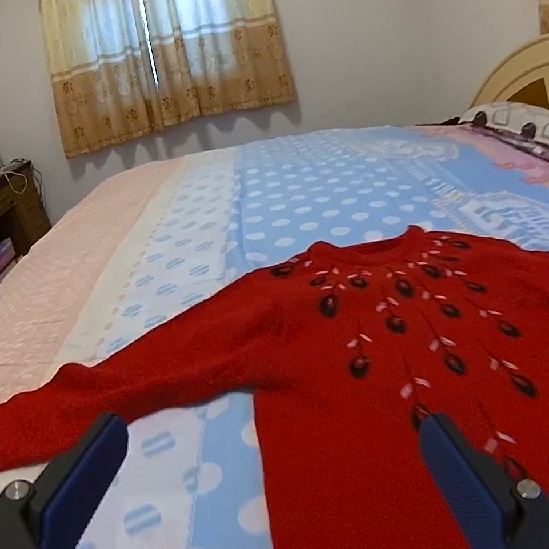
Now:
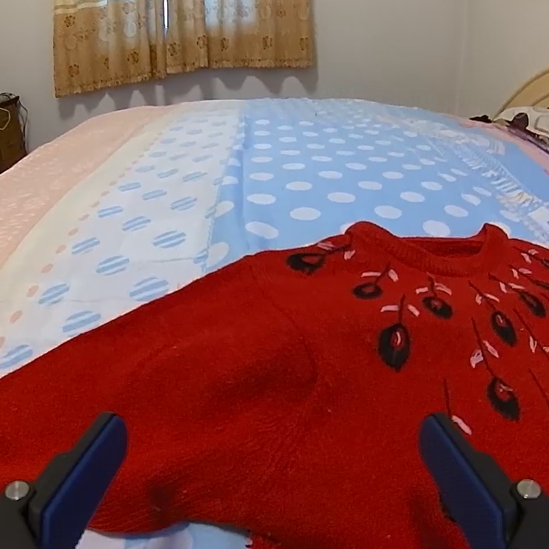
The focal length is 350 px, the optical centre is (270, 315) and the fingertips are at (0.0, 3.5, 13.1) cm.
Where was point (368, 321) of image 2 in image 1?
[315, 296]
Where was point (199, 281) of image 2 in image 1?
[221, 290]
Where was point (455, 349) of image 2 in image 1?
[367, 305]
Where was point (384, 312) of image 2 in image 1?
[324, 290]
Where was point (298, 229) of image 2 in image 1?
[280, 252]
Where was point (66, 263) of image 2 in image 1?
[134, 292]
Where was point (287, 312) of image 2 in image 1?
[270, 299]
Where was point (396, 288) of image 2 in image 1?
[336, 277]
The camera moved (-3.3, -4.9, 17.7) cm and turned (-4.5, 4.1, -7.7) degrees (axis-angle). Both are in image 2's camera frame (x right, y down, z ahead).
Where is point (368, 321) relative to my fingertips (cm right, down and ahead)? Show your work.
Match in image 1: (315, 296)
Lens distortion: small
Without the rotation = (315, 296) rotated by (4.5, -4.1, 7.7) degrees = (294, 273)
Shift in x = 294 - 368 = -74 px
Pixels from centre = 294 - 270 = 24 px
Depth = (focal length · move right - pixels from centre · move ahead) / shift = (350 · (-3.3) - 24 · 17.7) / (-74) = (-1155 - 424.8) / (-74) = -1579.8 / (-74) = 21.3 cm
Right of the camera ≈ 6.2 cm
Down from the camera ≈ 0.4 cm
From the fingertips = (right, down, depth) - fingertips = (6.2, 0.4, 21.3) - (0.0, 3.5, 13.1) = (6.2, -3.1, 8.2) cm
Would the fingertips close on that exact spot? no
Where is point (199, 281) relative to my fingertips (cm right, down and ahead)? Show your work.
Match in image 1: (221, 290)
Lens distortion: small
Without the rotation = (221, 290) rotated by (4.5, -4.1, 7.7) degrees = (200, 254)
Shift in y = 254 - 281 = -27 px
Pixels from centre = 254 - 315 = -61 px
Depth = (focal length · move down - pixels from centre · move ahead) / shift = (350 · (-4.9) - (-61) · 17.7) / (-27) = (-1715 - (-1079.7)) / (-27) = -635.3 / (-27) = 23.5 cm
Right of the camera = (x - centre x) · depth / focal length = (199 - 270) · 23.5 / 350 = -4.8 cm
Down from the camera = (y - centre y) · depth / focal length = (281 - 315) · 23.5 / 350 = -2.3 cm
From the fingertips = (right, down, depth) - fingertips = (-4.8, -2.3, 23.5) - (0.0, 3.5, 13.1) = (-4.8, -5.8, 10.4) cm
Would the fingertips close on that exact spot? no
